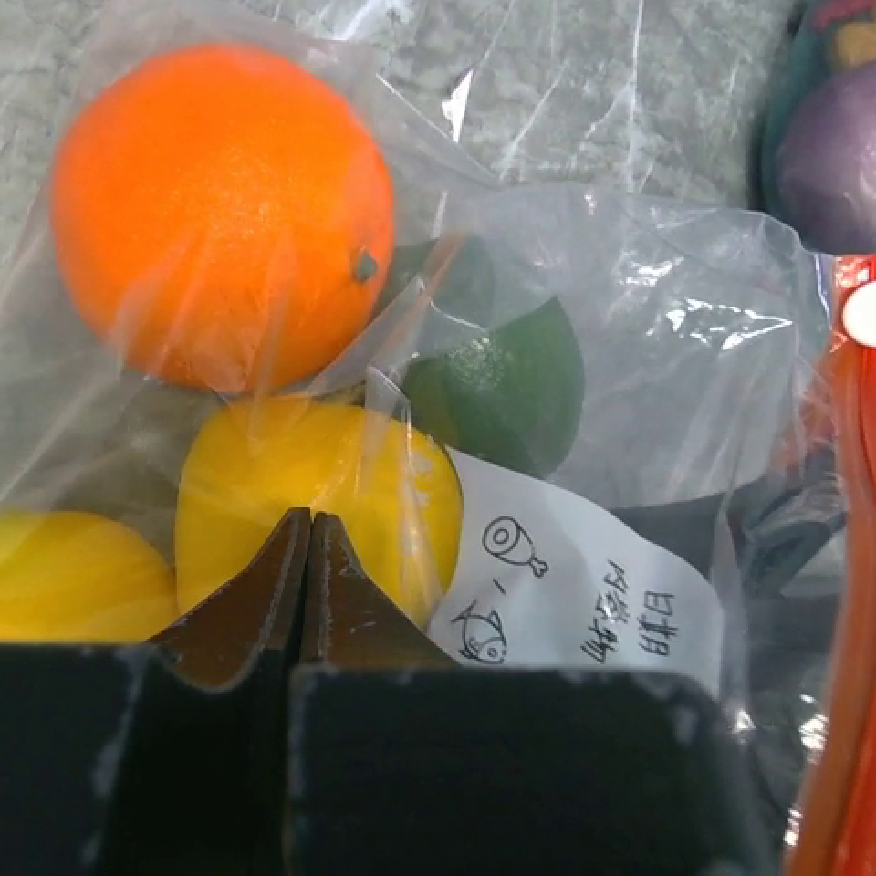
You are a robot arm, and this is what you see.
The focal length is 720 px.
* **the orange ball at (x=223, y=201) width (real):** 8 centimetres
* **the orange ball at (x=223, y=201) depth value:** 15 centimetres
